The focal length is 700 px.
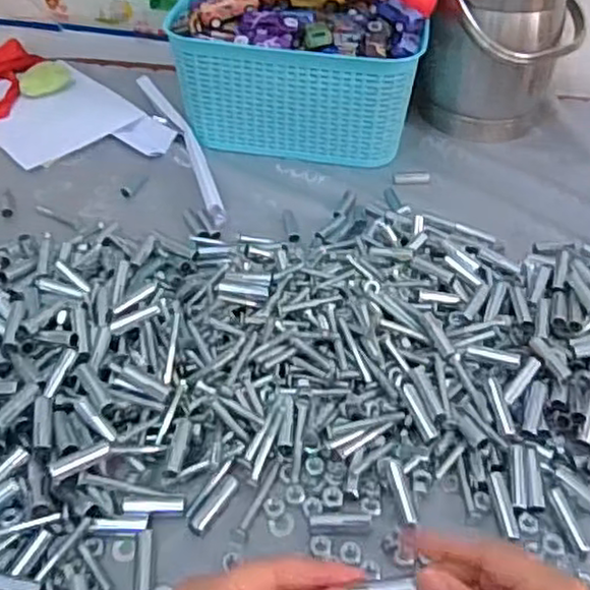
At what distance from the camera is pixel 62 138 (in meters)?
0.78

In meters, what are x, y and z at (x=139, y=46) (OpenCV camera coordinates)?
(-0.219, -0.354, 0.952)

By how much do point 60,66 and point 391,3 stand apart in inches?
17.15

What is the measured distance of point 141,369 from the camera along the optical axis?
52.7 centimetres

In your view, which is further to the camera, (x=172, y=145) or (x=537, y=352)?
(x=172, y=145)

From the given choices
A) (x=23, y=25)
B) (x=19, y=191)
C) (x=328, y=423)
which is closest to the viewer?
(x=328, y=423)

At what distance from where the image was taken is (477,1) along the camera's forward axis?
2.365ft

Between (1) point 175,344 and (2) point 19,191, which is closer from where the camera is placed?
(1) point 175,344

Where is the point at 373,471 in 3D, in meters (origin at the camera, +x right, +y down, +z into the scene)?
(0.054, 0.114, 0.499)

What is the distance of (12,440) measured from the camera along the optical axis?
1.589ft

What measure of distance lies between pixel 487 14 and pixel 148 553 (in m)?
0.62

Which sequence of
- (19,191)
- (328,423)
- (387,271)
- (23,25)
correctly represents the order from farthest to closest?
(23,25)
(19,191)
(387,271)
(328,423)

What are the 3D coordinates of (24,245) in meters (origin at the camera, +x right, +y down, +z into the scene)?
(-0.235, -0.047, 0.622)

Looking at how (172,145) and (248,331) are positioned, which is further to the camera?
(172,145)

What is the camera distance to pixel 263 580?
14.54 inches

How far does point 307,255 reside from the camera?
62.2 cm

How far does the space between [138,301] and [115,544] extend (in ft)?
0.59

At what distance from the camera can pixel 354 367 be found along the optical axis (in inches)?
21.09

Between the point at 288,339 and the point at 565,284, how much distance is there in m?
0.23

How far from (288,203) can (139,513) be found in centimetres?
34.1

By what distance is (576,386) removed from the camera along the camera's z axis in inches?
20.59

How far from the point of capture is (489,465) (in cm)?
50.1

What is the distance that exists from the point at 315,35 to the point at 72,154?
0.30 m
